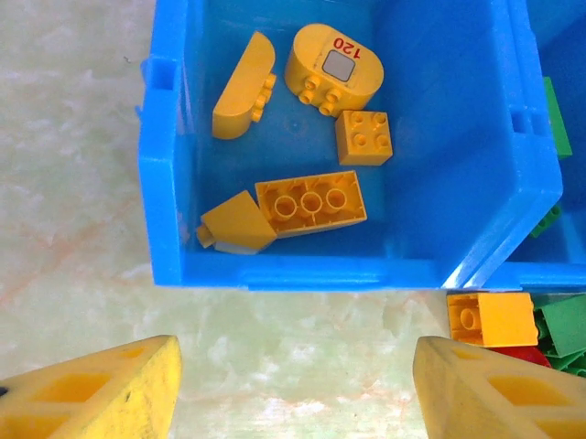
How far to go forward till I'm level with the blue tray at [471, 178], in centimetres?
8.8 cm

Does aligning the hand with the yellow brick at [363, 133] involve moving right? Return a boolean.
True

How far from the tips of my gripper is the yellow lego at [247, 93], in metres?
0.158 m

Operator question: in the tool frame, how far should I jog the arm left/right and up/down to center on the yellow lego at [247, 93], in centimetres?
3.1 cm left; 3.4 cm up

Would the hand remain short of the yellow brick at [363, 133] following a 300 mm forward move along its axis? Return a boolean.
False

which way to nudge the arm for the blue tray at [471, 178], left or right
Right

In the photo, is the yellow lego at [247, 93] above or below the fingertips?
Above

